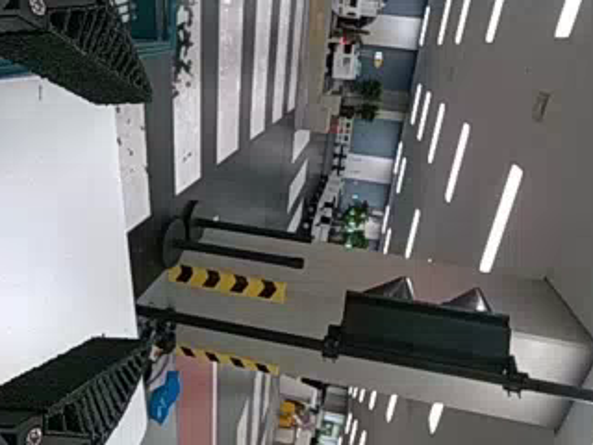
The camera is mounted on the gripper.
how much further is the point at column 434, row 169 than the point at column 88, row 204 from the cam 7.36 meters
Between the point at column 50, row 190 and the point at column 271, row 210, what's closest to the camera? the point at column 50, row 190
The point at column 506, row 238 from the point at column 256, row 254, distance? 2.70 meters
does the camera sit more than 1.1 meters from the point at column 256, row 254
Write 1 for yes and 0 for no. 1
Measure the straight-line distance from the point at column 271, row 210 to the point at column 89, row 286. 5.25 meters
